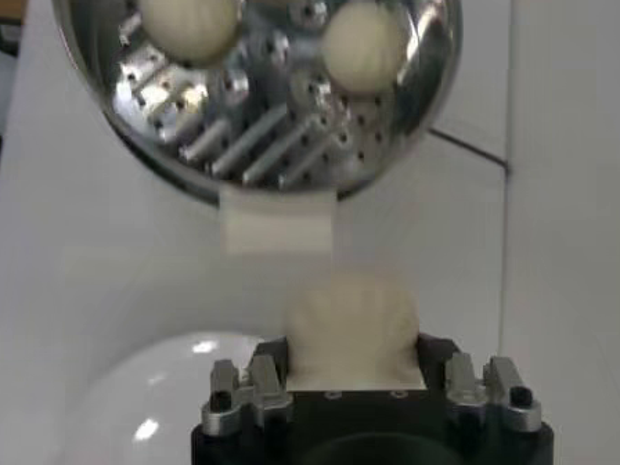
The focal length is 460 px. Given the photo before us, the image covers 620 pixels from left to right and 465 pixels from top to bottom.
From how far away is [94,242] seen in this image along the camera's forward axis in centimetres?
50.5

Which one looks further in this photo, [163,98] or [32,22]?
[32,22]

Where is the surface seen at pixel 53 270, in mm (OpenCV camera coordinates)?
(-272, 41, 495)

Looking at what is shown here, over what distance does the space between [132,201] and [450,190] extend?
14.95 inches

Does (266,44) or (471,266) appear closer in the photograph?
(266,44)

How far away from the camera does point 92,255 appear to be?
1.649ft

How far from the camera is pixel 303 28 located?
16.10 inches

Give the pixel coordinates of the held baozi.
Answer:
[349, 331]

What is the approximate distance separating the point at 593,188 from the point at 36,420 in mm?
608

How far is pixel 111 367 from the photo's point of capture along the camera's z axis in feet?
1.607

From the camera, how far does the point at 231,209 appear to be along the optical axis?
1.085 feet

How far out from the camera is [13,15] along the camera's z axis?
4.002 ft

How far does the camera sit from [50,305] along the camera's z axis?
49.0cm

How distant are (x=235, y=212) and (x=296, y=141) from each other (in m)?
0.102

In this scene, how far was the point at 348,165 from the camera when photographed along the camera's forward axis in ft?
1.323

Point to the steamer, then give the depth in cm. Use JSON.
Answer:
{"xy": [260, 136], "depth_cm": 39.4}

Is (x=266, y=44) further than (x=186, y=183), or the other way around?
(x=266, y=44)

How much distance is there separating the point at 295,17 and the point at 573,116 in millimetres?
310

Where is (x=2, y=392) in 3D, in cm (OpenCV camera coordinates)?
(-31.2, 16.3, 47.2)
